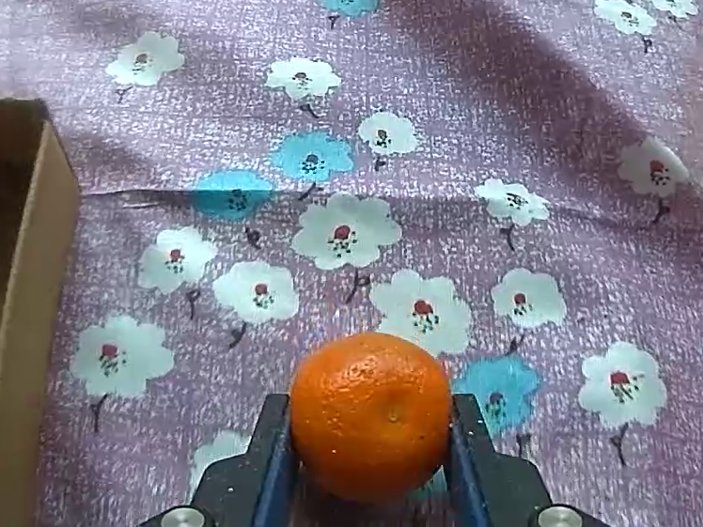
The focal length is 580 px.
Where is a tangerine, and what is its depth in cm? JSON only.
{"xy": [365, 398], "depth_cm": 10.4}
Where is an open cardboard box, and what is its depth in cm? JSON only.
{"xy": [50, 229], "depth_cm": 12.7}
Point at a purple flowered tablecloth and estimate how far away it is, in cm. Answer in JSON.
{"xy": [468, 51], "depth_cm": 17.8}
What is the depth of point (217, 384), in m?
0.136
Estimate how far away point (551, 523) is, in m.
0.077
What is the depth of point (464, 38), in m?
0.178
